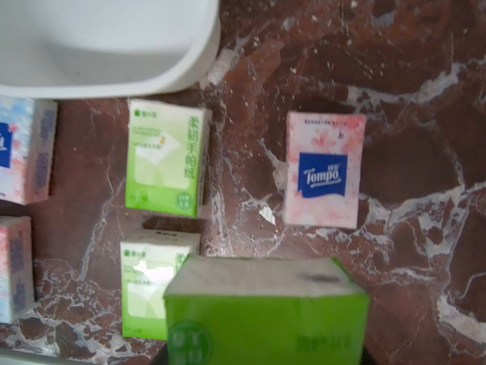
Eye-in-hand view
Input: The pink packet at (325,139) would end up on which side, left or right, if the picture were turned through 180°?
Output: left
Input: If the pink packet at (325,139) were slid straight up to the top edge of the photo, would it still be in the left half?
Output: no
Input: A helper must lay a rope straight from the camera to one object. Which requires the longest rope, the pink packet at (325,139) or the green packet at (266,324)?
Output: the pink packet
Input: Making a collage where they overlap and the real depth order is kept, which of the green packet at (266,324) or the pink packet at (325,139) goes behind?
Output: the pink packet
